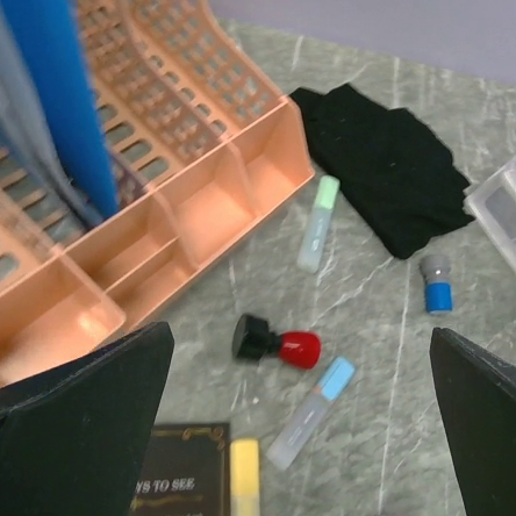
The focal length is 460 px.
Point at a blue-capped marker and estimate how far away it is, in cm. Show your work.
Location: (313, 409)
Opposite edges: (274, 463), (348, 361)
Apparent size = √((348 − 274)² + (463 − 361)²) = 126 px
Actual size ≈ 11.6 cm
Distance = focal length × actual size / apparent size = 460 × 11.6 / 126 = 42.3 cm
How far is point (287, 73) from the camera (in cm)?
55.6
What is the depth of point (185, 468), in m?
0.361
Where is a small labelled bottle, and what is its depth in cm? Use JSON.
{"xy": [310, 255], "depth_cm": 47.0}
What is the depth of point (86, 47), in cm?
42.4
